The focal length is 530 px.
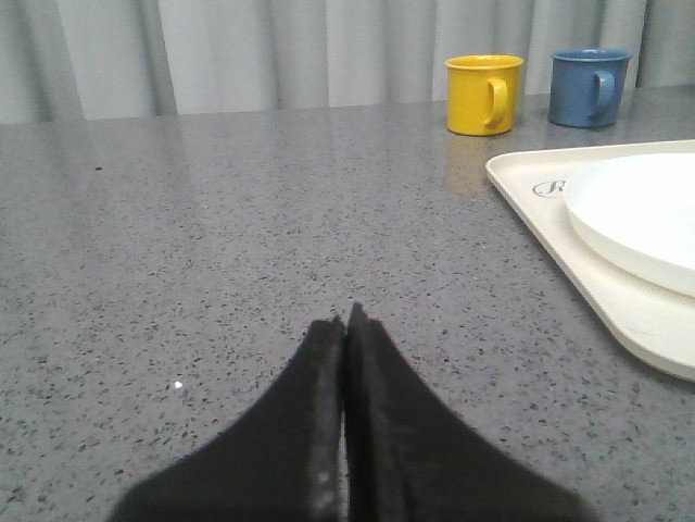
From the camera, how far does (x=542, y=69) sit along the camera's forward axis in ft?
2.282

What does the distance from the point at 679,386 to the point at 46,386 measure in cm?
25.9

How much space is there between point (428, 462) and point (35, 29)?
760 mm

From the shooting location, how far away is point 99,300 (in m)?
0.290

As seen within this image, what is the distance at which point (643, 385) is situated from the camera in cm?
21.1

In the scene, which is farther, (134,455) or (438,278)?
(438,278)

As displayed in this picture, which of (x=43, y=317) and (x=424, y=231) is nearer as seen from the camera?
(x=43, y=317)

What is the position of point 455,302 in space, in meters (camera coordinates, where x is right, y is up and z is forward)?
(0.054, -0.033, 0.270)

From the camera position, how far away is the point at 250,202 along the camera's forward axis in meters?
0.408

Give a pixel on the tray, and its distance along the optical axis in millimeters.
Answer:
(595,283), 278 millimeters

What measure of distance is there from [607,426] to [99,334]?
0.743ft

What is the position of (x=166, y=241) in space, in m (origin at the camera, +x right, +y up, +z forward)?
(-0.120, -0.003, 0.352)

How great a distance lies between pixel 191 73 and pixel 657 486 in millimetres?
648

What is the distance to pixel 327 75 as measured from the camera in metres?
0.687

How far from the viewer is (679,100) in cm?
63.6

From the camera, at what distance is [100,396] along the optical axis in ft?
0.727

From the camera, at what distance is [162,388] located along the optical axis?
22.4 cm

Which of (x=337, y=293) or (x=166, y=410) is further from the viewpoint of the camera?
(x=337, y=293)
